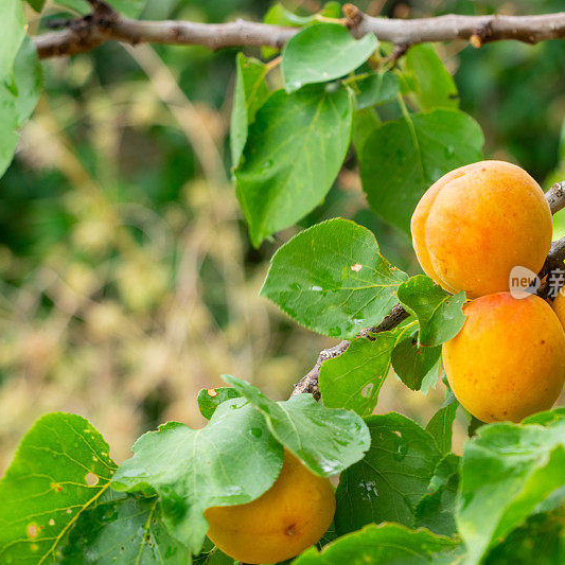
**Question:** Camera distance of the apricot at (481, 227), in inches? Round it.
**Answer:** 14

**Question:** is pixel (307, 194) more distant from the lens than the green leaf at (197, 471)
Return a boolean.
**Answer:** true

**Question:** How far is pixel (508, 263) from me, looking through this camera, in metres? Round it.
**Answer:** 0.37

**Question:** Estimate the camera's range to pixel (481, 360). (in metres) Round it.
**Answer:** 0.36

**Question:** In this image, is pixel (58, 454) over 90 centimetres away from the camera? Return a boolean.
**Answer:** false

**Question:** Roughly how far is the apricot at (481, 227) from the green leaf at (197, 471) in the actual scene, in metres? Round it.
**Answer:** 0.12

